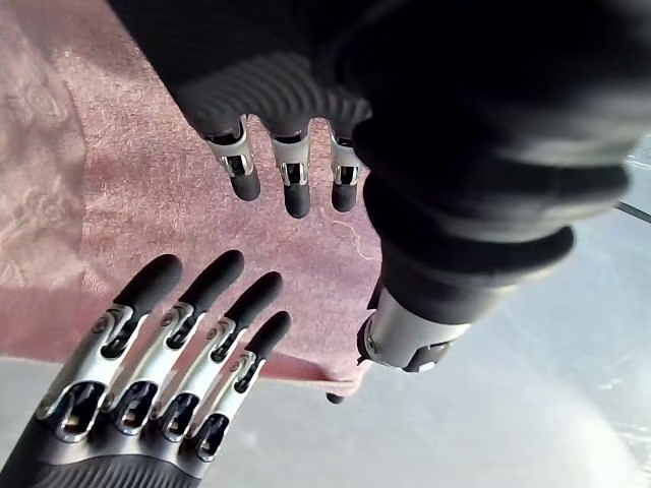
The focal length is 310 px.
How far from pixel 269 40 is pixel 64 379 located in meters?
0.12

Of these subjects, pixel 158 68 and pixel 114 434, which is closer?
pixel 158 68

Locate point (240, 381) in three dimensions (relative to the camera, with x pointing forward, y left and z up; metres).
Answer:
(0.141, 0.043, -0.058)

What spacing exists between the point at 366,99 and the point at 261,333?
0.13m

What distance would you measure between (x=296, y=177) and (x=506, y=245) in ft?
0.43

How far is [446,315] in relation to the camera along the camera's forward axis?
70 millimetres

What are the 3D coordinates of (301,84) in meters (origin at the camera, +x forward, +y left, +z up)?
(0.066, 0.007, 0.037)

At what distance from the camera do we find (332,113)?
0.248 feet

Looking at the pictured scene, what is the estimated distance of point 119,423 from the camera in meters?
0.11

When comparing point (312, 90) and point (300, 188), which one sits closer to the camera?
point (312, 90)

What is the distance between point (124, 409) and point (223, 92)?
0.11m

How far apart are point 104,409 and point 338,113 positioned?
12.3cm

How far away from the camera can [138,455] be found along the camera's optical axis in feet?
0.36

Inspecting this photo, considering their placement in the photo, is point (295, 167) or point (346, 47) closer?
point (346, 47)

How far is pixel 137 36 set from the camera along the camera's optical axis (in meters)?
0.06

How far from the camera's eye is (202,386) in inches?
4.97

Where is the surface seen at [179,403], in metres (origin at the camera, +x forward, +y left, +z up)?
(0.122, 0.061, -0.058)

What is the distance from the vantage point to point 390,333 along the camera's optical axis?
89 mm

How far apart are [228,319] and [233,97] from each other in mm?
102

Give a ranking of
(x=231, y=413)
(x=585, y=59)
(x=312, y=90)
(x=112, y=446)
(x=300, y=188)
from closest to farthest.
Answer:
(x=585, y=59), (x=312, y=90), (x=112, y=446), (x=231, y=413), (x=300, y=188)

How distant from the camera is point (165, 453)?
0.12 meters

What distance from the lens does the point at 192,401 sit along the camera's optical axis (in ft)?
0.41

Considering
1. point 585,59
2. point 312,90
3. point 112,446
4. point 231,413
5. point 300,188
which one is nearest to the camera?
point 585,59
